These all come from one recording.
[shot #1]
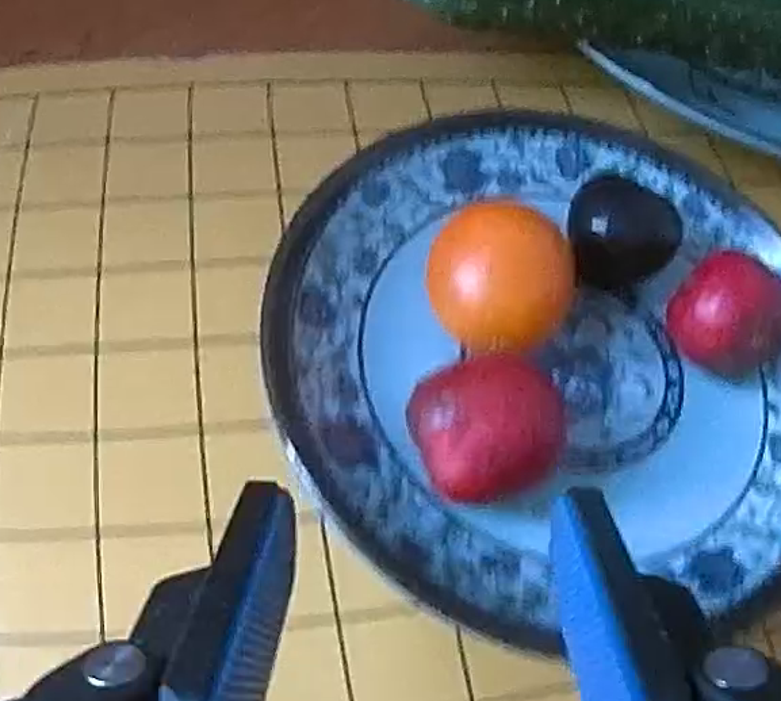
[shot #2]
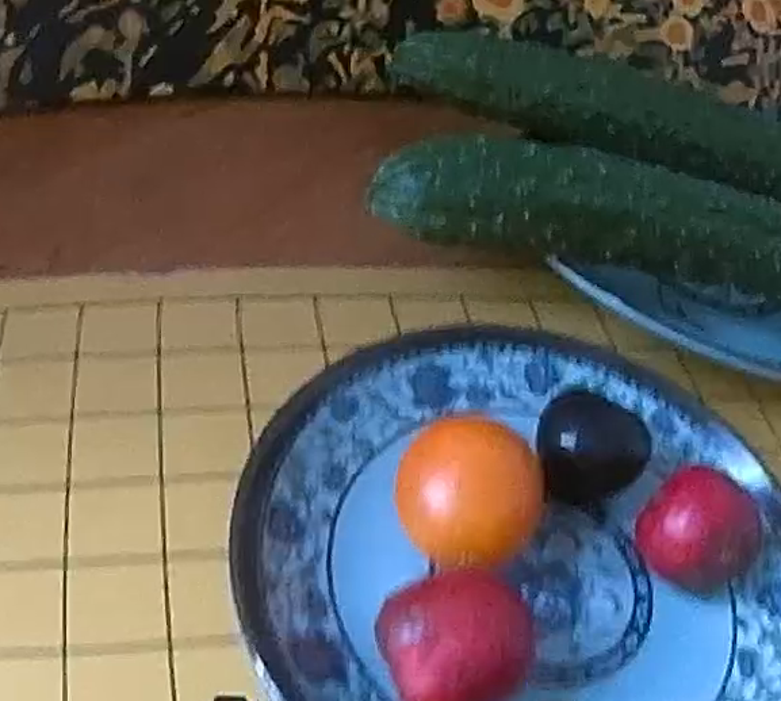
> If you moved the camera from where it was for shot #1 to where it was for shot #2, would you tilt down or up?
Up
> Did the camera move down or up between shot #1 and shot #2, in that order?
Up
